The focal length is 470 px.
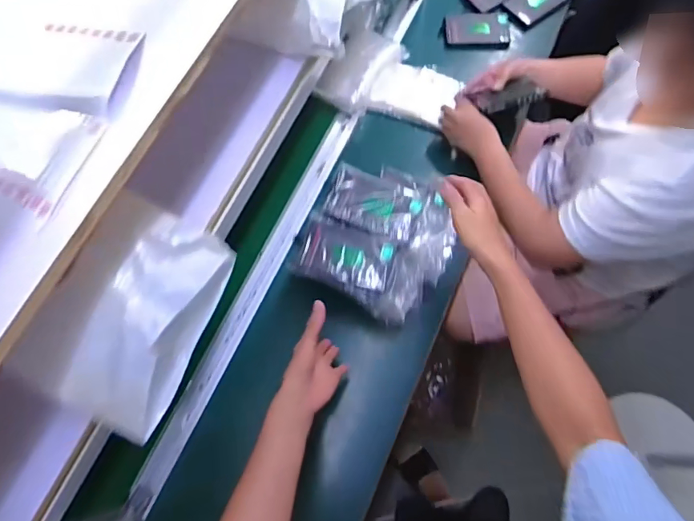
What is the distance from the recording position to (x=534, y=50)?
98.7cm

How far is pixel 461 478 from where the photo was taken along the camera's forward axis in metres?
1.246

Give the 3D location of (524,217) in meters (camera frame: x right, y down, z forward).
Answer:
(0.293, -0.071, 0.782)

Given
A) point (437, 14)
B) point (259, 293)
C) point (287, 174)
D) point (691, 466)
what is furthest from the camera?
point (691, 466)

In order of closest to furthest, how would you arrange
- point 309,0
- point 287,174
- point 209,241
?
point 209,241, point 309,0, point 287,174

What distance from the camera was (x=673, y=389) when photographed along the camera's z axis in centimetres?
132.9

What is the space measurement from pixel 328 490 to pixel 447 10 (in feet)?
3.138

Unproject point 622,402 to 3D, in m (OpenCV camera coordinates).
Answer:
(0.697, 0.360, 1.198)

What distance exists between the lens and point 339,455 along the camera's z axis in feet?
2.419

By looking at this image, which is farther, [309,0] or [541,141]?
[541,141]

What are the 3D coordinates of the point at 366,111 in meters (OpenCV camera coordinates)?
(0.038, -0.291, 0.922)

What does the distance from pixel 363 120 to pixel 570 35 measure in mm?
960

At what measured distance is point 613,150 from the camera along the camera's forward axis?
0.738 meters

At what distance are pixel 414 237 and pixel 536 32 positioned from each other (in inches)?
23.48

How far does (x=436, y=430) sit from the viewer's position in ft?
4.247

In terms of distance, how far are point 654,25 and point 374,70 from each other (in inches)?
18.39

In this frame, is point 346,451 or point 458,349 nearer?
point 346,451

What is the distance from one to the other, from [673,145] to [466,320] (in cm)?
45.0

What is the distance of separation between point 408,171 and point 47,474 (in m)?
0.694

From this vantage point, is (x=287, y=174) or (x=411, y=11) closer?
(x=287, y=174)

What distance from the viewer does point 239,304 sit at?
82.0 centimetres

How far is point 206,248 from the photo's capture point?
0.535m

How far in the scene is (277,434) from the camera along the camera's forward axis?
529 millimetres
